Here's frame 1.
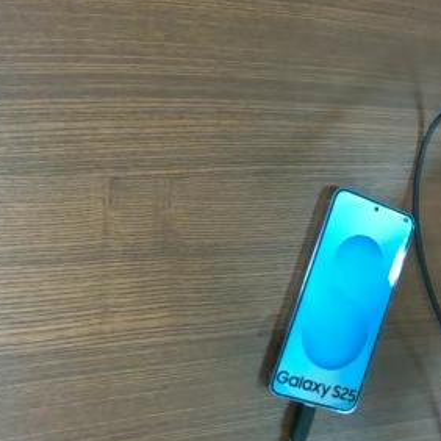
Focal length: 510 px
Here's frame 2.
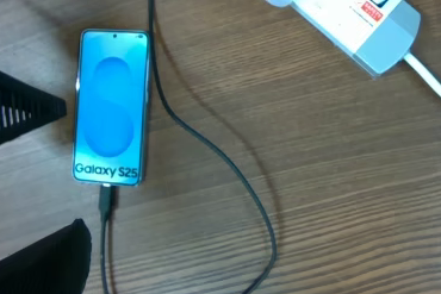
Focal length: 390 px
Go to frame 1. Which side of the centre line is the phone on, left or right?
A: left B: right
B
